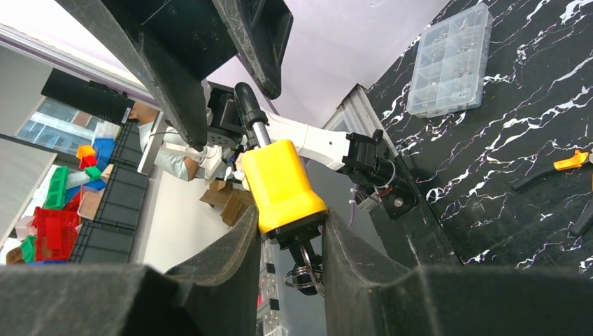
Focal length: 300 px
Estimate the distance from the camera to pixel <124, 211>. Measure in metres.
=> Maybe 2.305 meters.
Which is nearer to us in this shot, pixel <208, 252> or pixel <481, 149>?
=> It's pixel <208, 252>.
Is pixel <519, 211> further back in the scene than pixel <406, 169>? Answer yes or no.
=> no
Give me the depth of pixel <138, 61>. Measure in metres.
=> Approximately 0.158 meters.
